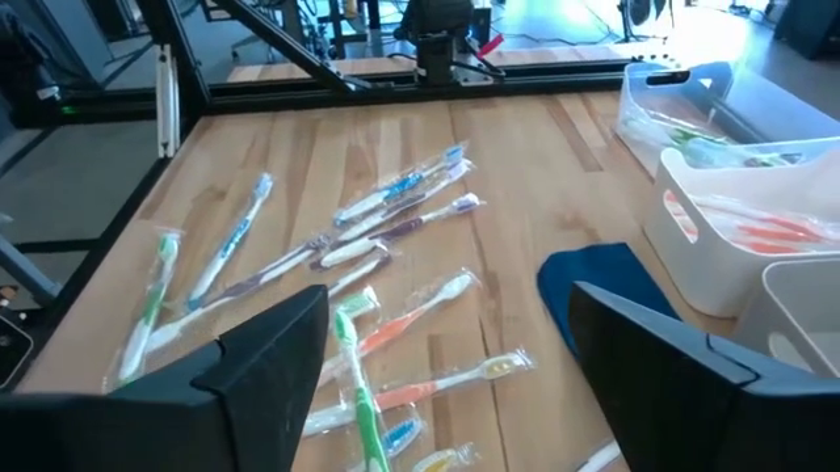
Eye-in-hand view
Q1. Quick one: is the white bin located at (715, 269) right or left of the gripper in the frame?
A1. right

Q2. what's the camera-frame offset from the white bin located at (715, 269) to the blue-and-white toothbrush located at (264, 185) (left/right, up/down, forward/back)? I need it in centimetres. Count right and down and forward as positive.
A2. -39.5, -8.1, 17.2

